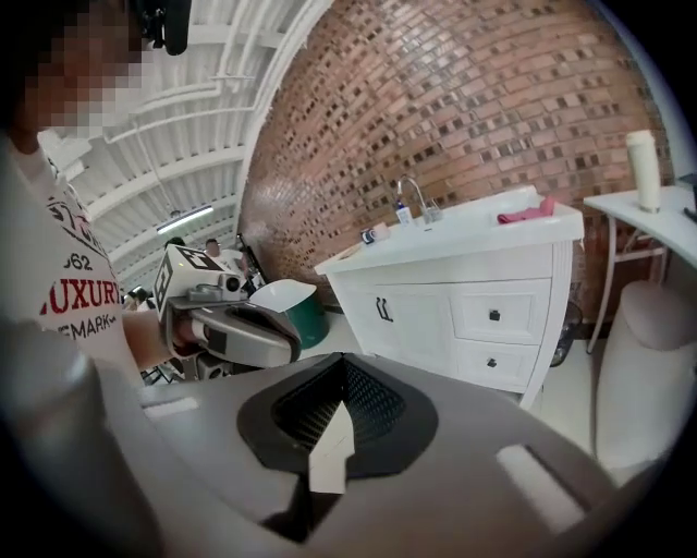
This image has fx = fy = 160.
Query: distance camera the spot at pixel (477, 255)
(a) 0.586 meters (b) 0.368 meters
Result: b
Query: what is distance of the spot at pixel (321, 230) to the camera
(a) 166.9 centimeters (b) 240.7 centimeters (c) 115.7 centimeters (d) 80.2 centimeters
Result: a
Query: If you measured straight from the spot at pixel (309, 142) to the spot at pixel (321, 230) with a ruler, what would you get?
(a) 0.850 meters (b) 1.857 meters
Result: a
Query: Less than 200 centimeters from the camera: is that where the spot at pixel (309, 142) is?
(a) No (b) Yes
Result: b
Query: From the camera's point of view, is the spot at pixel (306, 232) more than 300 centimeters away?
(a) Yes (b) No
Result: b
